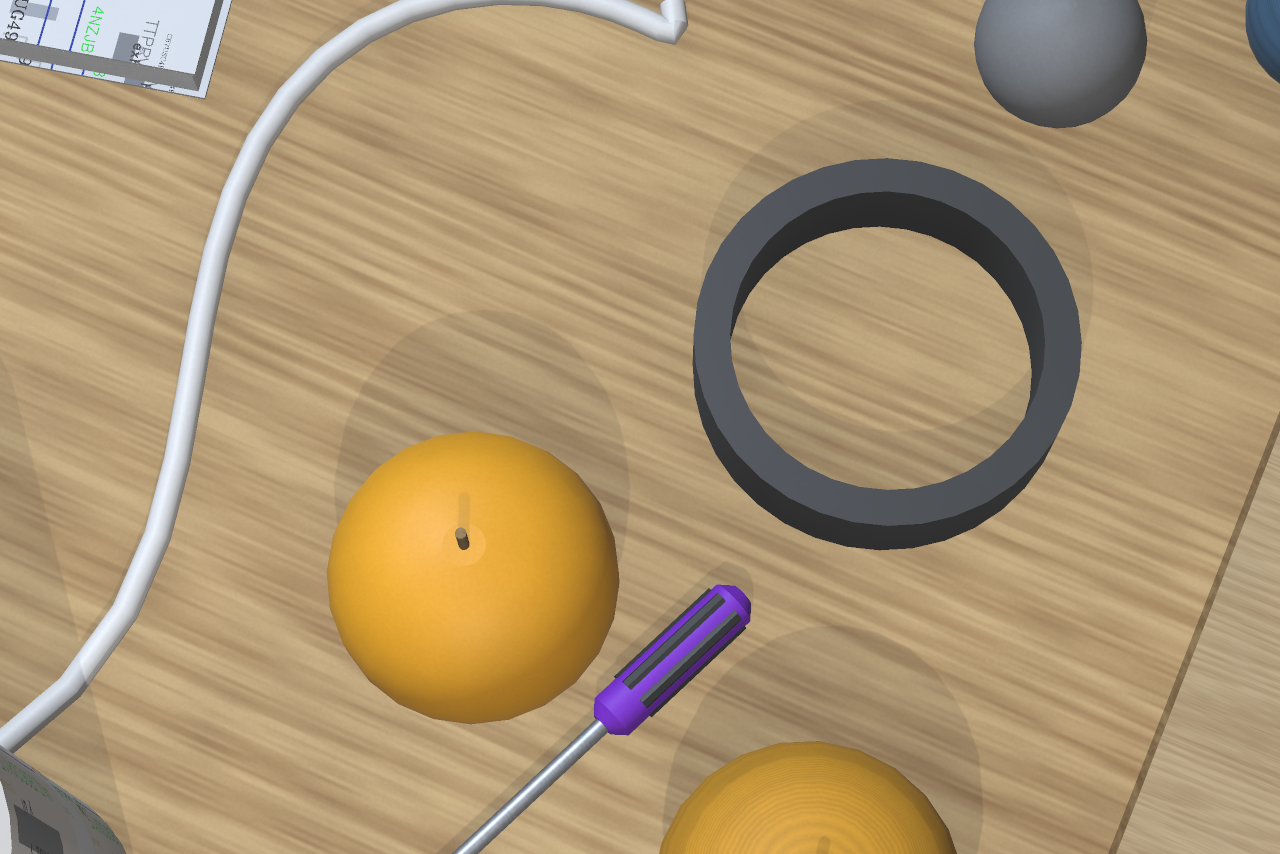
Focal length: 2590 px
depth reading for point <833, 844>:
22 in.
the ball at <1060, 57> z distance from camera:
25 in.
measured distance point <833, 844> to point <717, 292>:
6 in.
